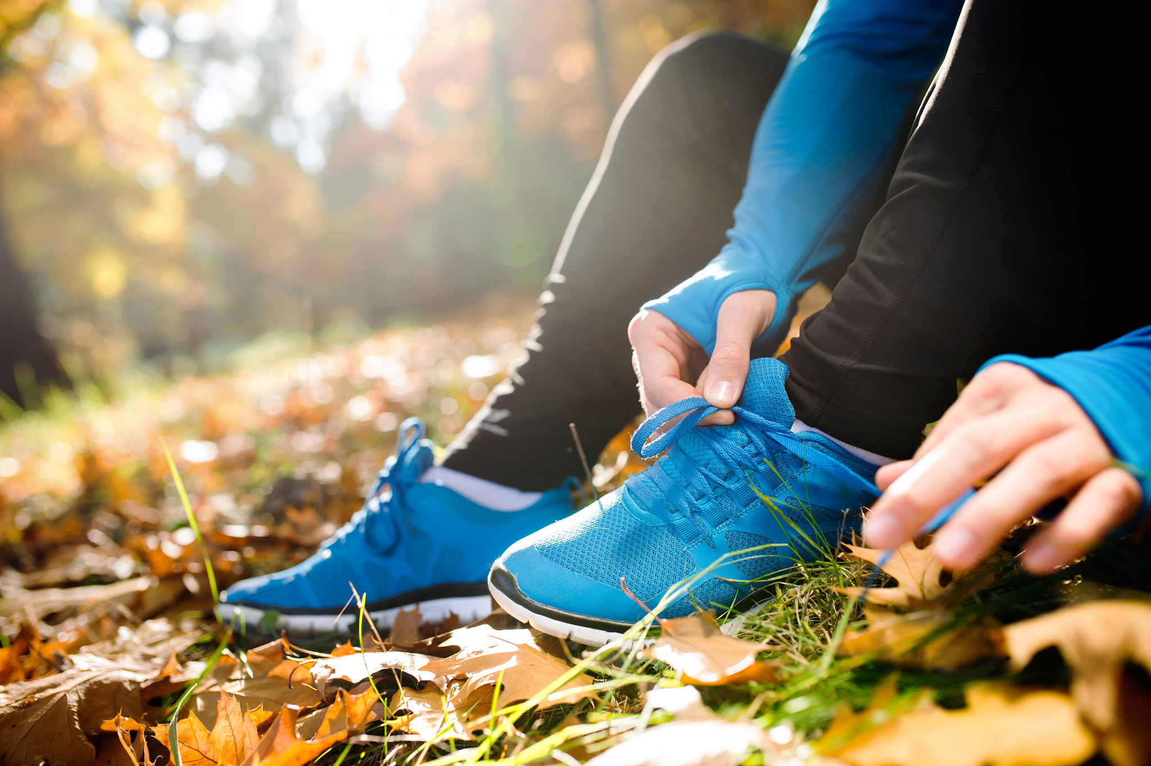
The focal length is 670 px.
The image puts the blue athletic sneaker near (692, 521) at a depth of 42.3 cm.
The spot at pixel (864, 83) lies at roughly 51.8 cm from the camera.
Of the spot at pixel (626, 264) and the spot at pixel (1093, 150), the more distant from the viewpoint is the spot at pixel (626, 264).
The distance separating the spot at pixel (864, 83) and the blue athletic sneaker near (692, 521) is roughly 36.6 cm.
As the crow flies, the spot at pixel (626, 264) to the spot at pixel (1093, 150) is 32.9 cm.
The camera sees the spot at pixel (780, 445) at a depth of 41.1 cm.
